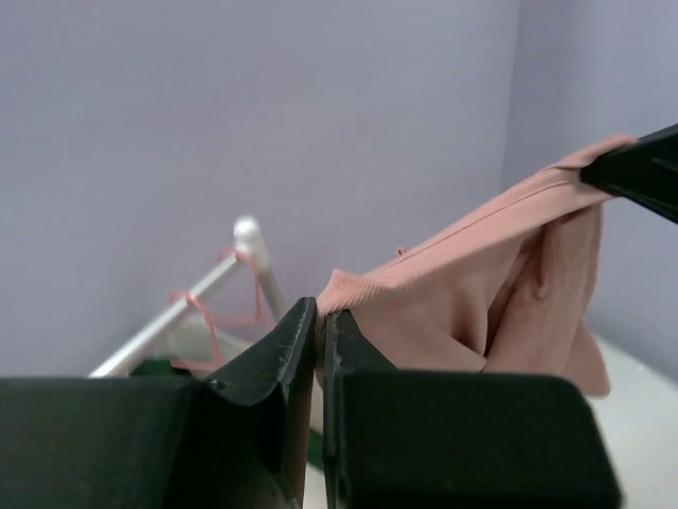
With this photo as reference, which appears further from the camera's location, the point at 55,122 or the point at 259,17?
the point at 259,17

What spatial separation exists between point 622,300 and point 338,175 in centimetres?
62.5

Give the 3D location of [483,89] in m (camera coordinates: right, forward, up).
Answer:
(0.289, 0.797, 0.332)

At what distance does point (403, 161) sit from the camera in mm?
784

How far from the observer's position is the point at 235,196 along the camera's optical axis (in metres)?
0.650

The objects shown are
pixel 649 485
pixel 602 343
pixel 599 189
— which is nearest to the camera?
pixel 599 189

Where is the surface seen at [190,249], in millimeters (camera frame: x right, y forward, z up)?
(-228, 652, 18)

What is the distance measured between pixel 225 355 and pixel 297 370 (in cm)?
54.9

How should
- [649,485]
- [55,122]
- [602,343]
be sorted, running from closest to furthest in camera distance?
[55,122] < [649,485] < [602,343]

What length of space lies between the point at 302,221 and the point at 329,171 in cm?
9.9

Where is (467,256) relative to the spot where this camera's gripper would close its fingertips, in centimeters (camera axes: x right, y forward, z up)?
(6.8, 4.5, 1.9)

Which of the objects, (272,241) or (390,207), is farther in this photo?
(390,207)

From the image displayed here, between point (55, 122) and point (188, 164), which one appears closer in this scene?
point (55, 122)

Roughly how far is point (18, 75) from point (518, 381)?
1.973 feet

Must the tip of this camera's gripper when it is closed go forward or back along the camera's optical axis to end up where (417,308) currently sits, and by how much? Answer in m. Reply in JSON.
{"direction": "forward", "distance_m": 0.055}

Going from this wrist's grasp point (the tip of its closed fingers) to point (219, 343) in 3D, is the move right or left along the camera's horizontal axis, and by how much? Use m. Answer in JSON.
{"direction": "left", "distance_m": 0.160}

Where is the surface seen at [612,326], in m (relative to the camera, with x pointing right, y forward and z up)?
(0.589, 0.867, -0.138)

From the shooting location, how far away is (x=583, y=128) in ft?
2.476

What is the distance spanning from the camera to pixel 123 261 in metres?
0.608

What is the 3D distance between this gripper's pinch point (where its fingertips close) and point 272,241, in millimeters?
584

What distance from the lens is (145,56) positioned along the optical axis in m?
0.506

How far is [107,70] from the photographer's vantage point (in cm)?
49.3

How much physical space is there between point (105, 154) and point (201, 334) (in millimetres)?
272

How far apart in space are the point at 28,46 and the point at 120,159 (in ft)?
0.486

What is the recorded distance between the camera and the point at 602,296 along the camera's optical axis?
0.862 metres

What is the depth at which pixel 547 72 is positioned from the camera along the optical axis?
2.526 feet

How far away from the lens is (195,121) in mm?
569
